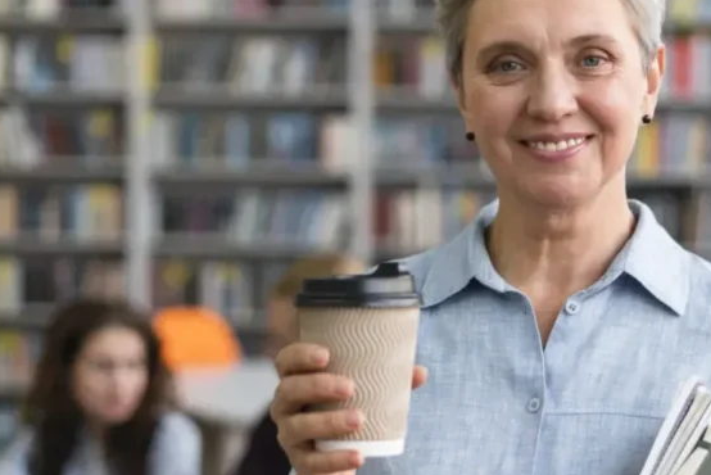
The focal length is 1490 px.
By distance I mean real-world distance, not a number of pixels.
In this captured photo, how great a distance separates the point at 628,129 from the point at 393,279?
276 mm

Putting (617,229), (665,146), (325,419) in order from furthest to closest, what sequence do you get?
(665,146) → (617,229) → (325,419)

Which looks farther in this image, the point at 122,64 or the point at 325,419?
the point at 122,64

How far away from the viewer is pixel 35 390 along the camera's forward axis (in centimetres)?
337

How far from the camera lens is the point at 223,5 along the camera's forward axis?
7.31 m

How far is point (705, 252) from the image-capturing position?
7.11 meters

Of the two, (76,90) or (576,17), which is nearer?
(576,17)

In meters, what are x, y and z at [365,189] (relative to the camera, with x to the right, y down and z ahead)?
(0.05, -0.23, 7.23)

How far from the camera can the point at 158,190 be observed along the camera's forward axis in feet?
24.8

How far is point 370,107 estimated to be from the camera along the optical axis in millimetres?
7259

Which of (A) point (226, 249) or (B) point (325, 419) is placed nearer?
(B) point (325, 419)

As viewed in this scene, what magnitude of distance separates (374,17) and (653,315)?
608 centimetres

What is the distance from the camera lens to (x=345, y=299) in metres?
1.08

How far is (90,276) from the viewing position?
7420 millimetres

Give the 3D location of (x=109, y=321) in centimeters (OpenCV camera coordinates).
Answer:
(-54, 19, 335)

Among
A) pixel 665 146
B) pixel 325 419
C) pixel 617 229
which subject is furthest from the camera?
pixel 665 146

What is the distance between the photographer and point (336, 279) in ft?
3.55

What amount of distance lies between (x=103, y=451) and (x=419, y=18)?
4.26m

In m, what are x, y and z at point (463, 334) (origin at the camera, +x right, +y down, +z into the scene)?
(0.10, 0.08, 1.31)

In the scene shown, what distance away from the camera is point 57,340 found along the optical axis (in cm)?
337

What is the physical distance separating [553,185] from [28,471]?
92.3 inches

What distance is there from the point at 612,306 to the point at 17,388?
21.5 feet

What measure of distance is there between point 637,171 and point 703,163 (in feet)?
1.08
